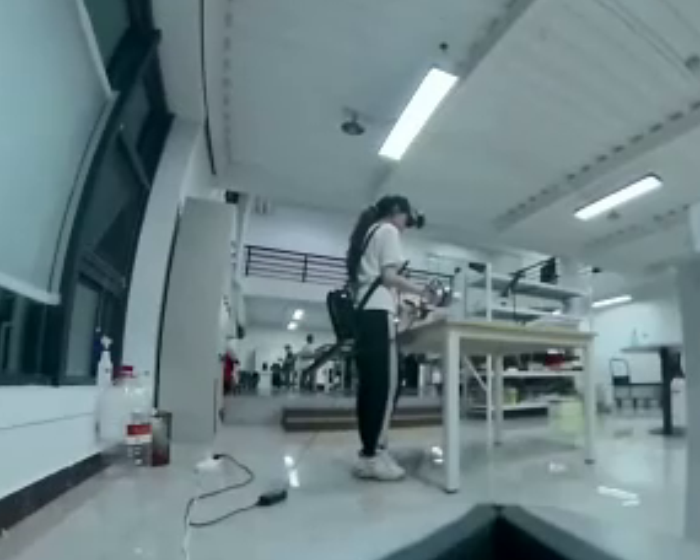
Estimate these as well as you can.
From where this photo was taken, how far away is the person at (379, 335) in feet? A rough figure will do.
Around 6 feet
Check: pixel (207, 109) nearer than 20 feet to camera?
Yes
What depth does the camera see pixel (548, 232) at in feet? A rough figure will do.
Around 14 feet
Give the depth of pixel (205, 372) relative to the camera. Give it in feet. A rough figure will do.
Around 9 feet
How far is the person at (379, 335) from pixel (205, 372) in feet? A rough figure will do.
Around 5 feet
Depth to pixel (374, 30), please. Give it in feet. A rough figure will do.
Around 8 feet
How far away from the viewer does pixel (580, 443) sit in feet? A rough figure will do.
Around 7 feet
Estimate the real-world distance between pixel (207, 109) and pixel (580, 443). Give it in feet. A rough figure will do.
Around 13 feet
